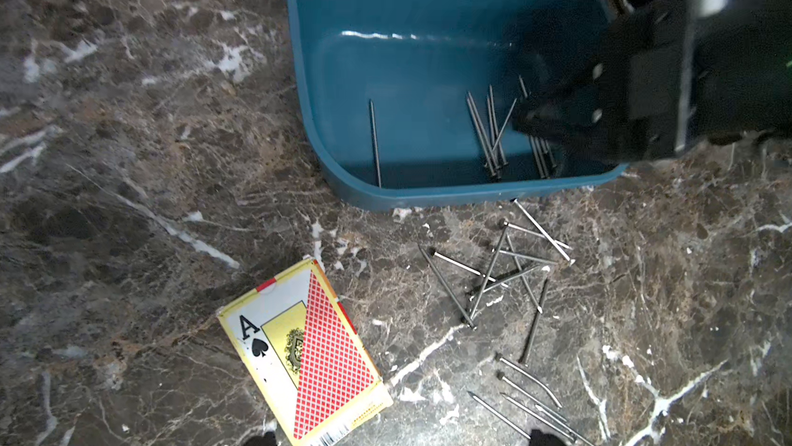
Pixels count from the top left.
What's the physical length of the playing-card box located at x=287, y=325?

0.104m

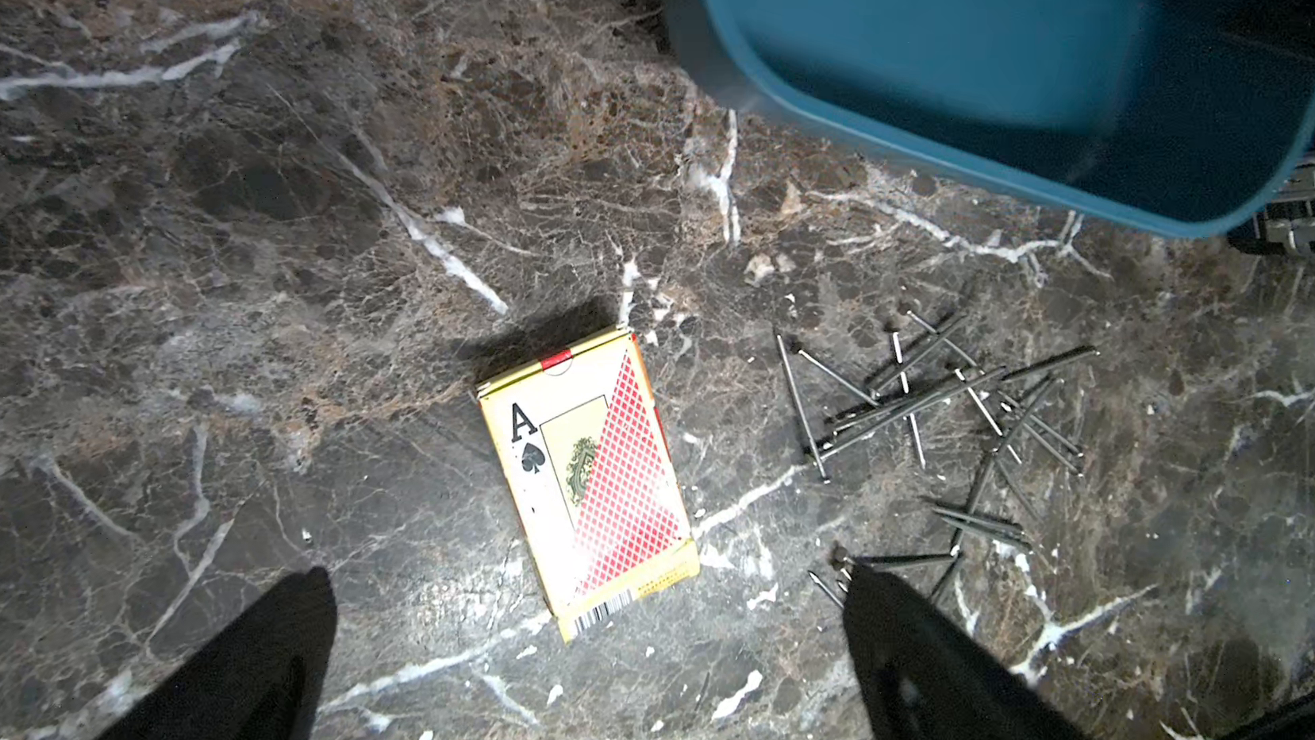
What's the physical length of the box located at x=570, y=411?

0.102m

